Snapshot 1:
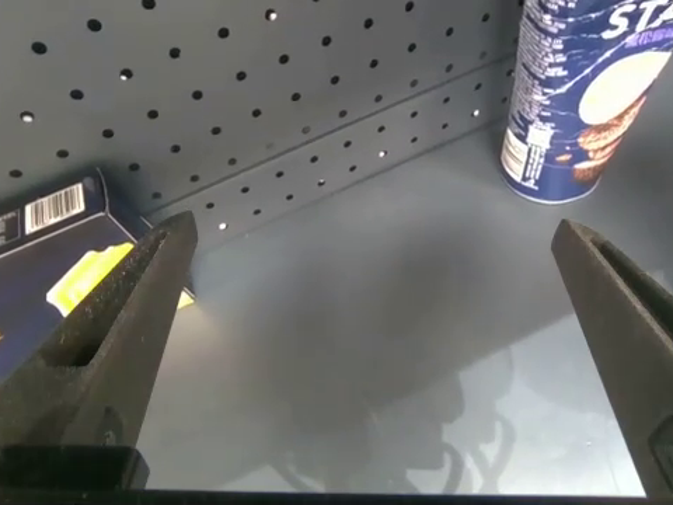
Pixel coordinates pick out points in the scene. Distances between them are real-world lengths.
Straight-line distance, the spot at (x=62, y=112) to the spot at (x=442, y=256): 23 cm.
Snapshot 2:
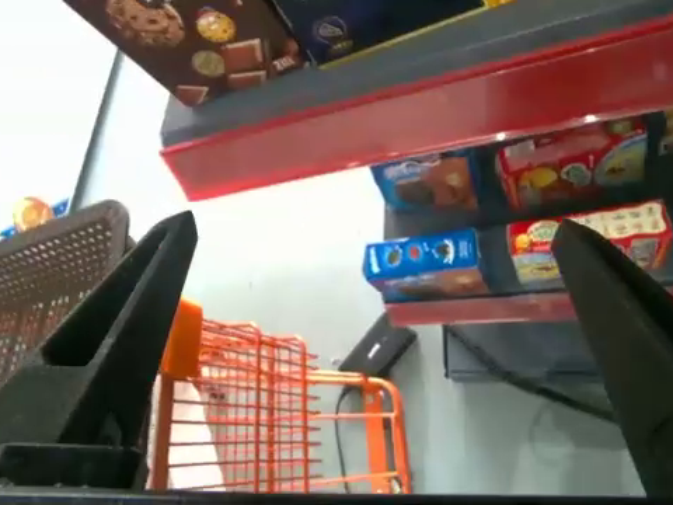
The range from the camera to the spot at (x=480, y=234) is 59 cm.
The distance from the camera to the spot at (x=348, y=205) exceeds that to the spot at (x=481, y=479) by 43 cm.
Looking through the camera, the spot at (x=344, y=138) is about 26 cm away.
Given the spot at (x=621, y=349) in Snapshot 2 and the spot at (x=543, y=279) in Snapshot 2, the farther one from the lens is the spot at (x=543, y=279) in Snapshot 2.
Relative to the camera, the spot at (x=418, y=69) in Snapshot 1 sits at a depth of 29 cm.
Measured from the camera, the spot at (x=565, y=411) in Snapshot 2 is 91 cm away.
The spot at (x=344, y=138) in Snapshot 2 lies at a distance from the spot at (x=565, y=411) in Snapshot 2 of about 89 cm.
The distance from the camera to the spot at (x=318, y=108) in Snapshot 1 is 28 cm.
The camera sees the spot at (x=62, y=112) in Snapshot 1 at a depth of 22 cm.
